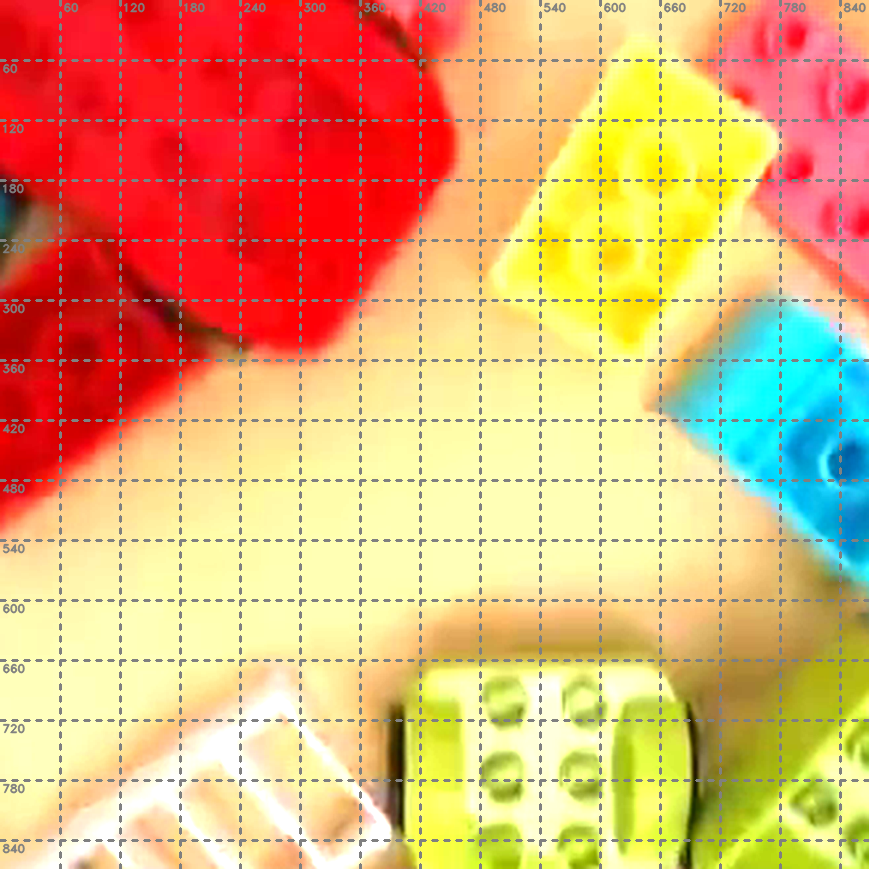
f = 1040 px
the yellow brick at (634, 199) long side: 0.051 m
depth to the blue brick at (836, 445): 0.198 m
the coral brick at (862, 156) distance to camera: 0.199 m
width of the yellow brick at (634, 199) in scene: 0.032 m
